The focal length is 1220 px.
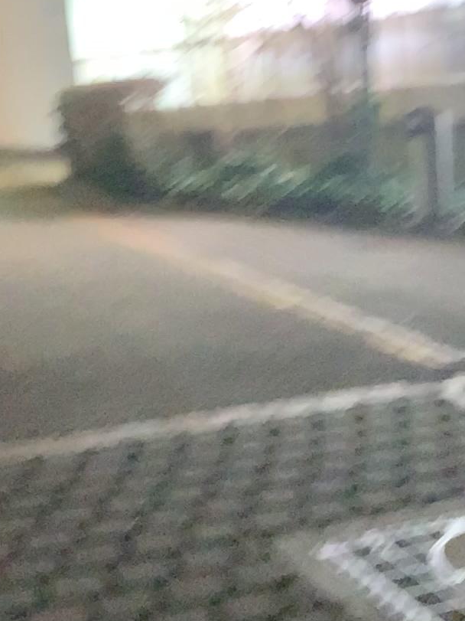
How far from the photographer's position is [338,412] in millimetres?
4898

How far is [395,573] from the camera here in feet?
11.6

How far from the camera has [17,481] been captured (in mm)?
4577

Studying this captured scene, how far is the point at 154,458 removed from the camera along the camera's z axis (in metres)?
4.68
